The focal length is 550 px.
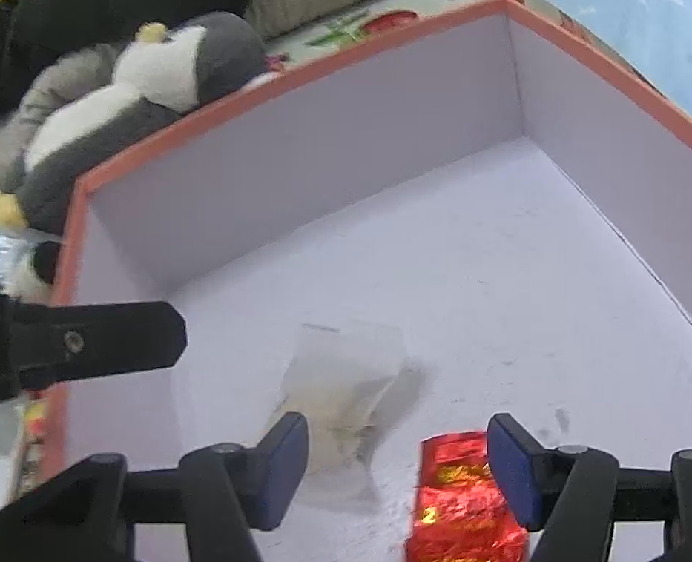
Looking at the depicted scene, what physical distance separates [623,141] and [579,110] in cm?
4.5

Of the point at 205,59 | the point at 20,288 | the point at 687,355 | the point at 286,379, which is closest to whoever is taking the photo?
the point at 687,355

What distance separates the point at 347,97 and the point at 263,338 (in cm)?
16.7

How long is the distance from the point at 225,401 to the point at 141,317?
203 millimetres

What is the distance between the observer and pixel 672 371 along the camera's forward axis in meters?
0.251

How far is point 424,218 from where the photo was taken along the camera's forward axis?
375 millimetres

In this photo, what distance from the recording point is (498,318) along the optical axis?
0.309 metres

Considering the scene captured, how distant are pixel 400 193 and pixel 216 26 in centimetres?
26.7

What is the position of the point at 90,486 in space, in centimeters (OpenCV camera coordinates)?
(-4.3, 3.3, 8.0)

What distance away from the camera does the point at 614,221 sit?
314mm

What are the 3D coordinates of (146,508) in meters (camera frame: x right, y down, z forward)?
(-0.036, 0.039, 0.087)

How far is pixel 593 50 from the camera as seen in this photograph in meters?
0.251

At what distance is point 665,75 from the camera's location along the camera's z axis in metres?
0.401

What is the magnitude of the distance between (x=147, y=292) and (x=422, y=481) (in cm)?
23.6

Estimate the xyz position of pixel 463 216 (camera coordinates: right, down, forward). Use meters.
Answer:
(0.079, -0.044, 0.366)

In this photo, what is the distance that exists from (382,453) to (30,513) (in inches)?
9.02

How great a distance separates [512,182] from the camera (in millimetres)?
372

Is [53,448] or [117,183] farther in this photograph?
[117,183]

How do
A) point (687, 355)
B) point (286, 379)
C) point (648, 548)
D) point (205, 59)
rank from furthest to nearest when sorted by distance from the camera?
point (205, 59) > point (286, 379) > point (687, 355) > point (648, 548)

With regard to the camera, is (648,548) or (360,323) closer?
(648,548)

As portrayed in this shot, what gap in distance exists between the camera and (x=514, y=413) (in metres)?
0.270

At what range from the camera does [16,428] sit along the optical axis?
1.216 feet

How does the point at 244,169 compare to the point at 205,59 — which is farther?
the point at 205,59
